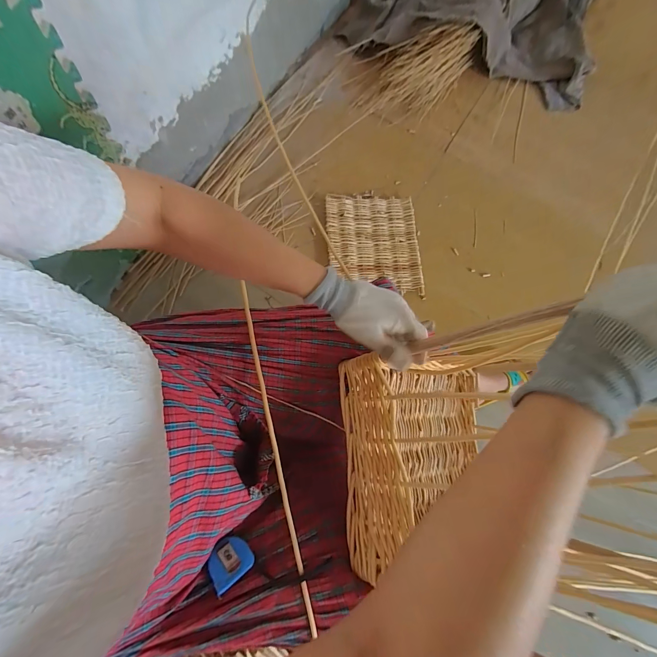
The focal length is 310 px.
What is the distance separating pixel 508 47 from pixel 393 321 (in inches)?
52.63

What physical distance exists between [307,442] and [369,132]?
975 mm

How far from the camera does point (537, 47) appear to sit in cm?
112.2

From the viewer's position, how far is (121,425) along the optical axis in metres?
0.23

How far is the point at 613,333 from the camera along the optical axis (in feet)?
0.63

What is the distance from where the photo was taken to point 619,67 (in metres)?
1.18

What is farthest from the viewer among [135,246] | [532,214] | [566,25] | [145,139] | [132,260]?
[566,25]

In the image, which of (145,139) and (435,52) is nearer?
(145,139)

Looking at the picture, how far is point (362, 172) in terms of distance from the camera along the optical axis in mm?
998

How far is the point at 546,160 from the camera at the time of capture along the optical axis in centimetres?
103.3

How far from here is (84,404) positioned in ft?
0.69

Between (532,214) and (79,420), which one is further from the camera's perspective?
(532,214)

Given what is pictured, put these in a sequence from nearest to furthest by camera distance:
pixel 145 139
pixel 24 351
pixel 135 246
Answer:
1. pixel 24 351
2. pixel 135 246
3. pixel 145 139

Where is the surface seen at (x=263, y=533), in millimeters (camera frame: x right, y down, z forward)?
(-90, 286, 435)

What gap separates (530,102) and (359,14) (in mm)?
688

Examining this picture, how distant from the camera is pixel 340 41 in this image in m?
1.12

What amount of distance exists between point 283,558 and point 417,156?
1109 mm

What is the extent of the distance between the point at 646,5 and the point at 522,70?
0.67m

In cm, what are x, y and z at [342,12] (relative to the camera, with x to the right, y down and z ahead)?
(5.0, -111.4, 110.2)

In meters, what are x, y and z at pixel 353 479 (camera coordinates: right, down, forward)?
(0.036, 0.220, 0.454)

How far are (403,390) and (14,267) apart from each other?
1.684ft

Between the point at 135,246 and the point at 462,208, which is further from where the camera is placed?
the point at 462,208

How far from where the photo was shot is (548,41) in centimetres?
111.5
